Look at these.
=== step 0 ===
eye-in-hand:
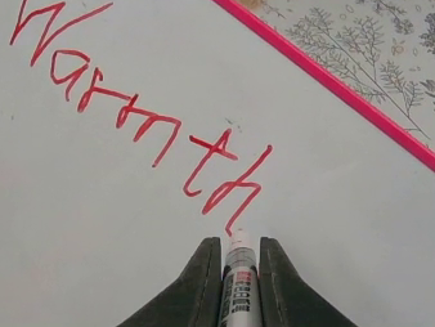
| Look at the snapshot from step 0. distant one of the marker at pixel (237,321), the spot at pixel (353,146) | the spot at pixel (353,146) |
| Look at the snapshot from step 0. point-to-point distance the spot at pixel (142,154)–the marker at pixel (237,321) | 17.7 centimeters |
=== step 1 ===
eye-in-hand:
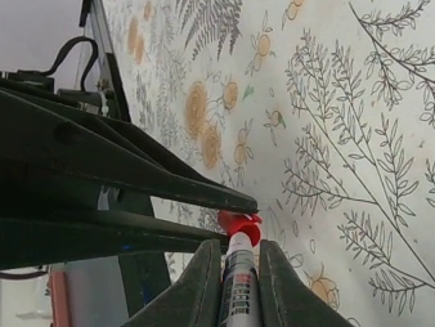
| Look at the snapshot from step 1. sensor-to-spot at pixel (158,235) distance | 19.5 centimeters |
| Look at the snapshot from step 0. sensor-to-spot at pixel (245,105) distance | 23.9 centimeters |
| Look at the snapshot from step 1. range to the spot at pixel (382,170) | 18.0 centimeters |
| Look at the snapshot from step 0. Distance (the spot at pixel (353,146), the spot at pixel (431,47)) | 27.8 centimeters |
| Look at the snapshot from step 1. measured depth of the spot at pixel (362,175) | 19.0 centimeters |
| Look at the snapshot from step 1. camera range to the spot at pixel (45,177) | 20.4 centimeters |
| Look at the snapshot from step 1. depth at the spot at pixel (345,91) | 20.3 centimeters |
